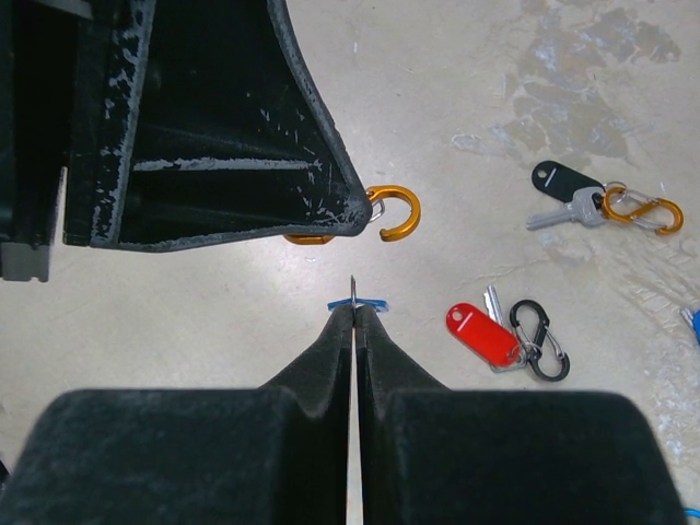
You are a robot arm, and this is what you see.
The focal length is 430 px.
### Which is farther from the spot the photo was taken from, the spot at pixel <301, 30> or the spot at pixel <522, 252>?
The spot at pixel <301, 30>.

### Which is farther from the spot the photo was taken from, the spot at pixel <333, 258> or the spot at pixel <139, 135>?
The spot at pixel <333, 258>.

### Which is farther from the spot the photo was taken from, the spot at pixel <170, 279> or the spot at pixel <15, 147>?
The spot at pixel <170, 279>.

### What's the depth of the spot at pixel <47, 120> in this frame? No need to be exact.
7 centimetres.

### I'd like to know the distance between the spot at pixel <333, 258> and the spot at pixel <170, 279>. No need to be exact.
11 centimetres.

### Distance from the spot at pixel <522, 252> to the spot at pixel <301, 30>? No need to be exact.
24 centimetres.

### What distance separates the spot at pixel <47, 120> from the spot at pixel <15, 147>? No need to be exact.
1 centimetre.

